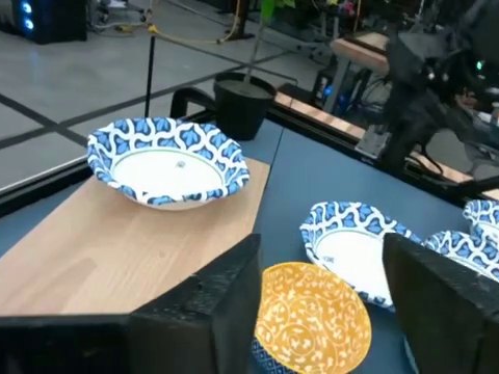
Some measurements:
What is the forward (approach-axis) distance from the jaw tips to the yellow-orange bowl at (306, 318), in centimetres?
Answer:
19.2 cm
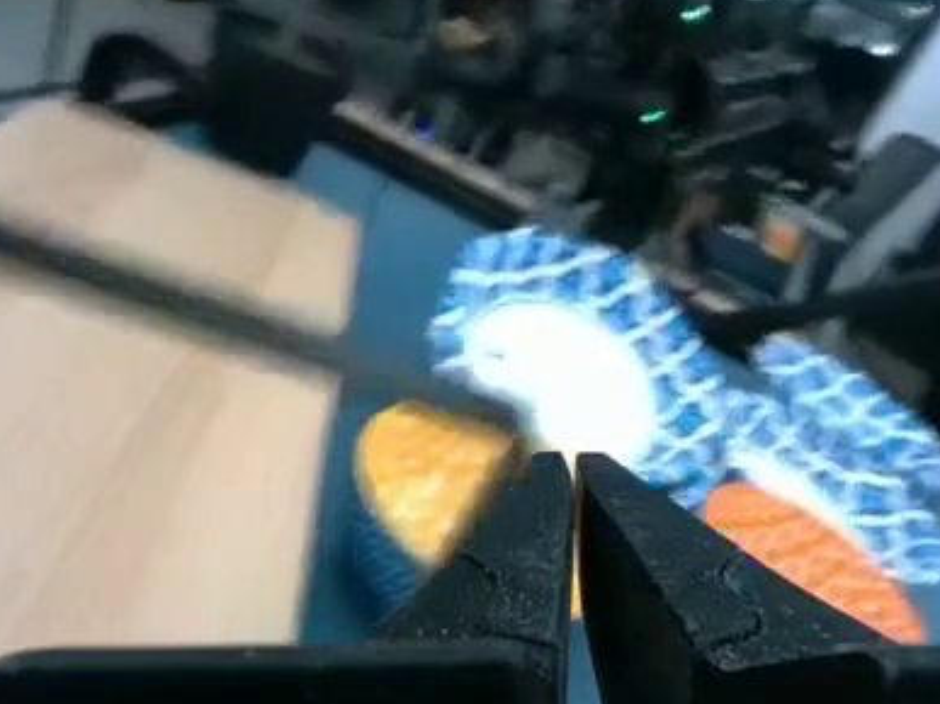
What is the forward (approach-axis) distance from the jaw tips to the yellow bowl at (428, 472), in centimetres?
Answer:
21.7 cm
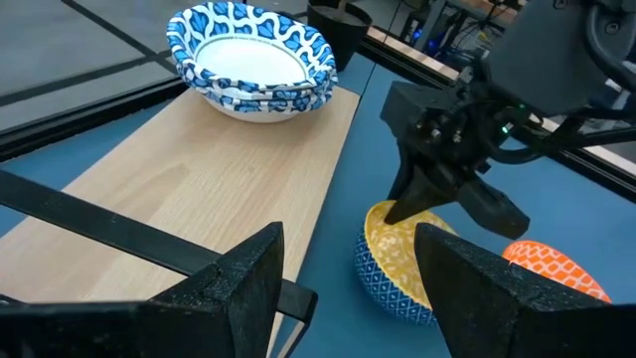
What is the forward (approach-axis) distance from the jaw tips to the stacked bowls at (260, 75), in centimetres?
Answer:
33.8 cm
